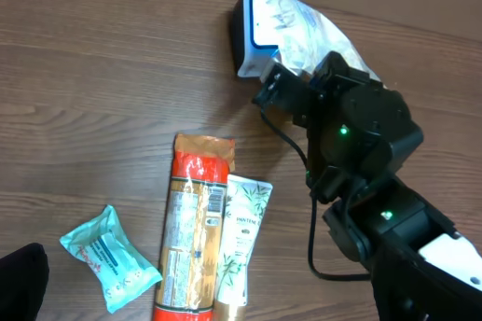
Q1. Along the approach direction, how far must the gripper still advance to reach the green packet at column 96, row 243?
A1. Around 9.4 in forward.

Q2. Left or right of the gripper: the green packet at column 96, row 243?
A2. Left.

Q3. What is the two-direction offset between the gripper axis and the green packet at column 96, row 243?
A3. Go 5.6 in left and 8.4 in down.

